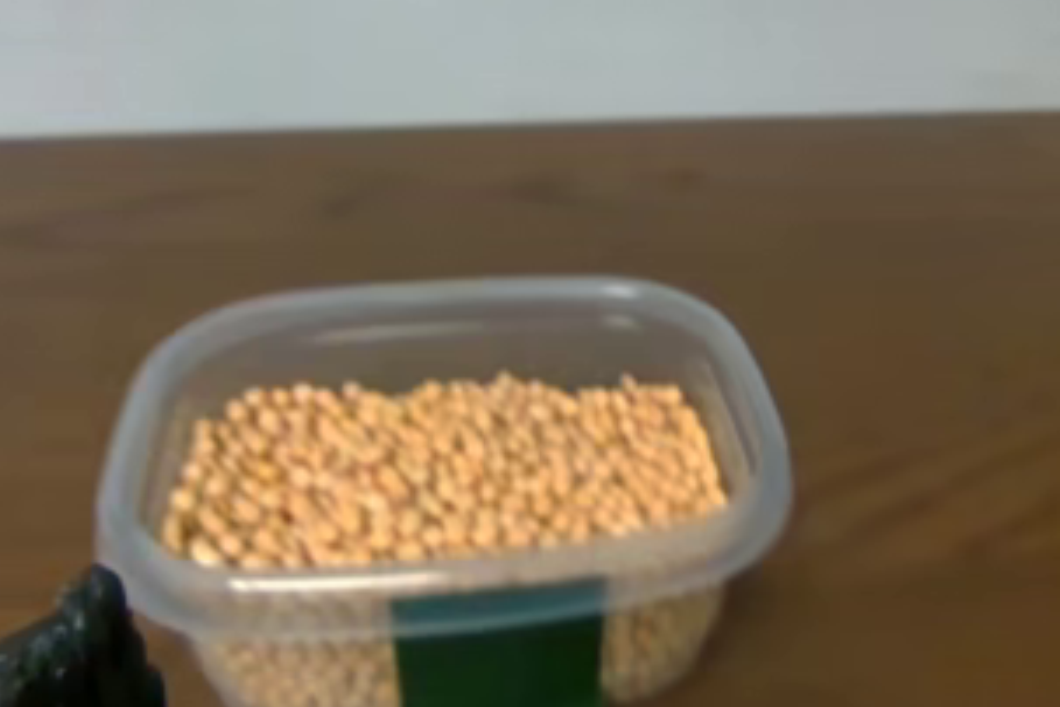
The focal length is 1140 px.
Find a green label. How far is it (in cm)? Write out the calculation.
Position in the image: (502, 684)
Endpoints: (402, 679), (600, 663)
Apparent size = √((600 − 402)² + (679 − 663)²) = 199 px
True size ≈ 4.5 cm
Depth = focal length × true size ÷ apparent size = 1140 × 4.5 ÷ 199 = 25.8 cm
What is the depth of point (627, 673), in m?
0.274
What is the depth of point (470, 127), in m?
0.606
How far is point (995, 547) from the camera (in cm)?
35.2
